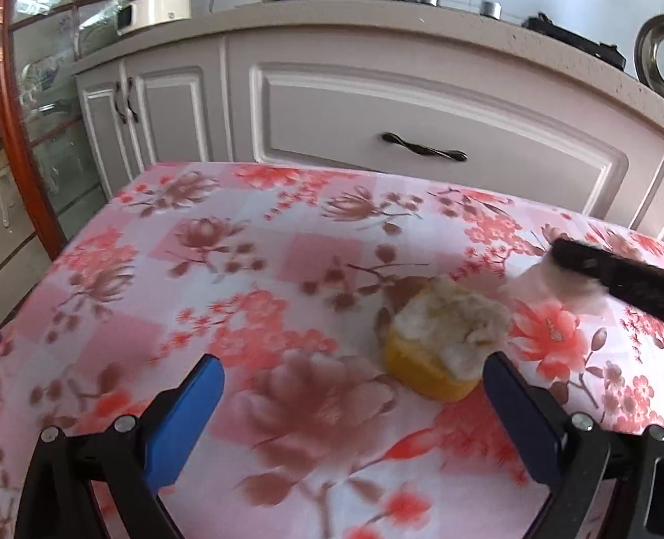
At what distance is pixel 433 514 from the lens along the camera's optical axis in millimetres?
104

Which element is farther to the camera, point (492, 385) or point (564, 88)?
point (564, 88)

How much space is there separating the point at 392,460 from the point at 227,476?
77 mm

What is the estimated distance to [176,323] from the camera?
179 millimetres

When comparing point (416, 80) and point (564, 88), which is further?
point (416, 80)

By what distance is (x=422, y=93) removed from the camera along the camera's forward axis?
36.7cm

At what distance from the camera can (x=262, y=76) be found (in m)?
0.447

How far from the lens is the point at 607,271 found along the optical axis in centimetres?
12.2

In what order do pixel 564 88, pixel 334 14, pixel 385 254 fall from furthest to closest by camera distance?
1. pixel 334 14
2. pixel 564 88
3. pixel 385 254

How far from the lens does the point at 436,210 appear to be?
276 millimetres

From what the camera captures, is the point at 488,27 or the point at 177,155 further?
the point at 177,155

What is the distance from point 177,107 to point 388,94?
0.461m

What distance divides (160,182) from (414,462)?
1.165ft

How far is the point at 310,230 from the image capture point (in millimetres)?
249

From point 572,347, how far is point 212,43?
650mm

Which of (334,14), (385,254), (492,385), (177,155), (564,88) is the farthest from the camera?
(177,155)

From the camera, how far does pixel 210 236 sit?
240mm

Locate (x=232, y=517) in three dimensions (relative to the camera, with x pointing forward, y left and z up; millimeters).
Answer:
(102, 46, -109)

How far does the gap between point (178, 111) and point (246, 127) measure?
198 mm

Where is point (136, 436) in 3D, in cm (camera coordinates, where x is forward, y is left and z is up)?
(6.4, 5.4, -4.4)

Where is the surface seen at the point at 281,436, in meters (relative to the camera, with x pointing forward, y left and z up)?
(0.134, 0.025, -0.079)

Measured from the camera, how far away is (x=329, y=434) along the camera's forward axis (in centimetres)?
13.5

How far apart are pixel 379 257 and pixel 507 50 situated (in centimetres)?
29.8
